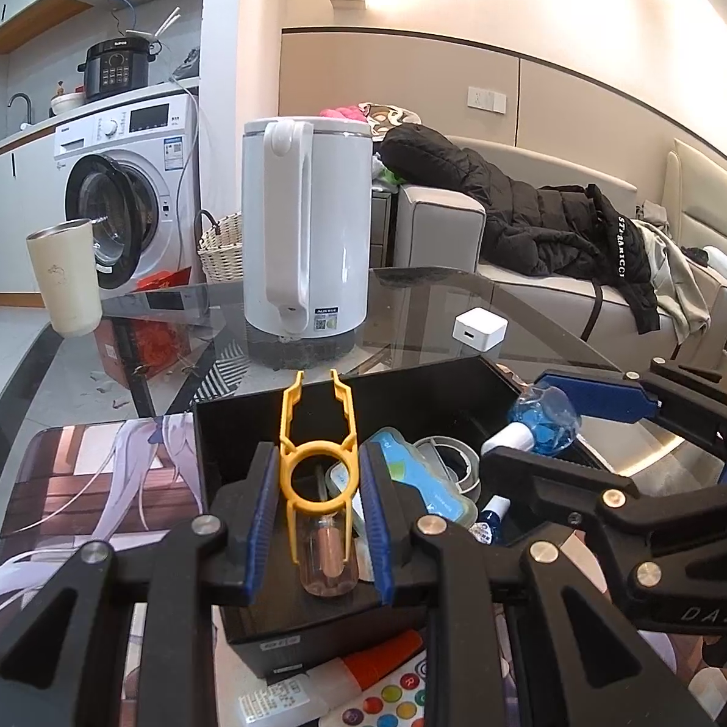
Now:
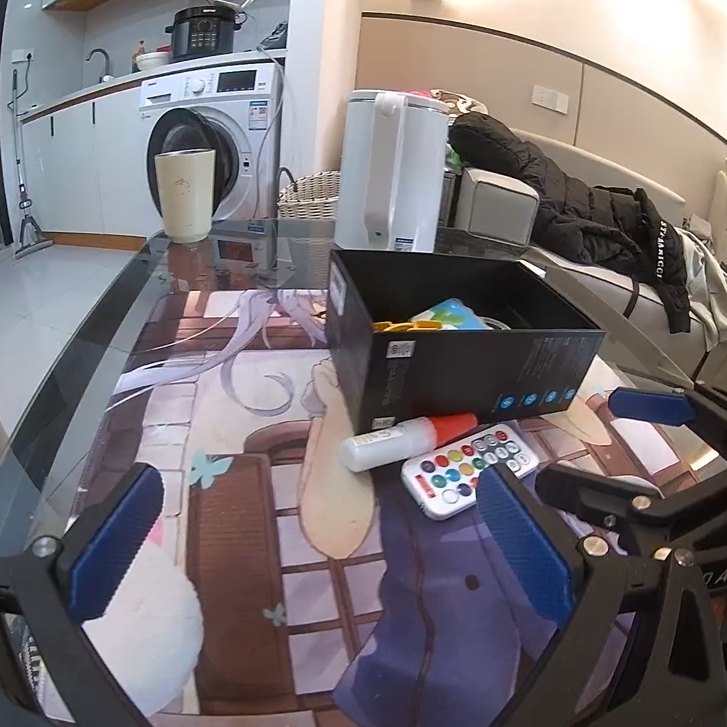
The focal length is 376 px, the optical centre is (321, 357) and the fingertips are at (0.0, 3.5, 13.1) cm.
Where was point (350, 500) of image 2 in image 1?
out of view
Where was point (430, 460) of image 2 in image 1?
[356, 707]
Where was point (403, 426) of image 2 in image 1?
[311, 680]
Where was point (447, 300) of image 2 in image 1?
[378, 434]
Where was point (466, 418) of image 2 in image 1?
[404, 639]
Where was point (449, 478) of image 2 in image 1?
out of view
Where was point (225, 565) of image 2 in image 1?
out of view
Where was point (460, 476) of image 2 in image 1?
[397, 722]
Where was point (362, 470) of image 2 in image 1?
out of view
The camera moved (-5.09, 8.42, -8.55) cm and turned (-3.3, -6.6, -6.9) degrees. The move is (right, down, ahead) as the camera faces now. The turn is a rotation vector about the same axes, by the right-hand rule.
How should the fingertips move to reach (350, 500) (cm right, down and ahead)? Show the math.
Same point in image 1: out of view, so can't triangulate
Depth ~ 18.2 cm
Right of the camera ~ 1.5 cm
Down from the camera ~ 7.3 cm
Offset = (right, down, depth) - fingertips = (1.5, 7.3, 18.2) - (0.0, 3.5, 13.1) = (1.5, 3.8, 5.1) cm
If I closed now, would that point be between the fingertips? no
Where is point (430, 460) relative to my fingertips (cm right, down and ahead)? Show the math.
Same point in image 1: (356, 707)
Lens distortion: too large to triangulate
Depth ~ 19.7 cm
Right of the camera ~ 6.1 cm
Down from the camera ~ 5.7 cm
Offset = (right, down, depth) - fingertips = (6.1, 5.7, 19.7) - (0.0, 3.5, 13.1) = (6.1, 2.2, 6.6) cm
If I closed now, would that point be between the fingertips? no
